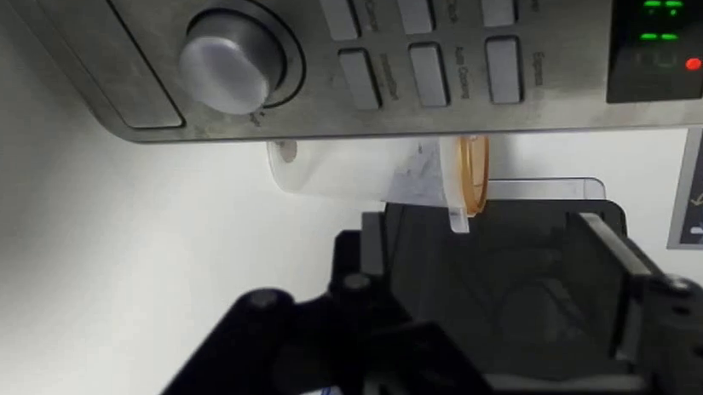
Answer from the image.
Point to the round knob.
Answer: (232, 62)
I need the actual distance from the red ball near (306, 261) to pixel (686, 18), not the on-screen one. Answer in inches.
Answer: There isn't a red ball in this view.
In this picture, how far from the camera is the lit green display? Answer in inches.
Answer: Looks like 5.6in.
